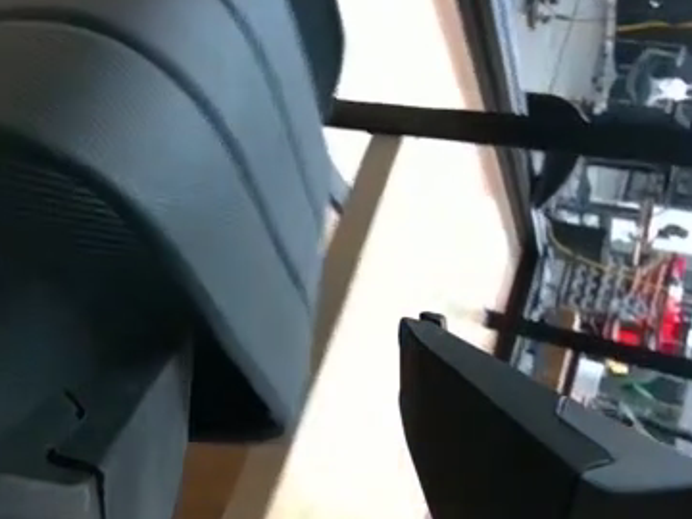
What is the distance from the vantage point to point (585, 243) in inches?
239.64

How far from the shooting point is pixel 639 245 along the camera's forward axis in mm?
5718

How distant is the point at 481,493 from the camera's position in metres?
0.077

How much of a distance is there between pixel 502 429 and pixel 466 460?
0.42 inches

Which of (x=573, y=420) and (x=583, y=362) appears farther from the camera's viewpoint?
(x=583, y=362)

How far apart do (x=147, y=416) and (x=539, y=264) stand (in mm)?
676

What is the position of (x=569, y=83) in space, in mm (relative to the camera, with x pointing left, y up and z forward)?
(-1874, 1505, 5597)

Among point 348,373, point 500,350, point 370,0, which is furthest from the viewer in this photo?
point 500,350

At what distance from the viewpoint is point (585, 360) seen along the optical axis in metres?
1.965

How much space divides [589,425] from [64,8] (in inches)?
3.38

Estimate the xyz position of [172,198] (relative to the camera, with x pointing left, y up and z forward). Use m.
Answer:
(0.025, 0.009, 0.087)

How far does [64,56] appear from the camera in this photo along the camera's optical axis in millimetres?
80

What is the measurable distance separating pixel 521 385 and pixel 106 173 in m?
0.059

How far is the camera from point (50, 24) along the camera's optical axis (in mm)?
82

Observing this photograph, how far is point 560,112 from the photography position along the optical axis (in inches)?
22.20

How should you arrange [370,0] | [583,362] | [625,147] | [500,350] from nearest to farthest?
[625,147] → [370,0] → [500,350] → [583,362]

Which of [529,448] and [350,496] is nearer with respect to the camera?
[529,448]

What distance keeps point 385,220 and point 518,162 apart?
13.78 inches

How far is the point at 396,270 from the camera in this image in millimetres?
218

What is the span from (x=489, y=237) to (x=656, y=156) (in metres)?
0.389

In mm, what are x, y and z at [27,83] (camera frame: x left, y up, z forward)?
(42, 23, 77)

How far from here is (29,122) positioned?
7.4 centimetres
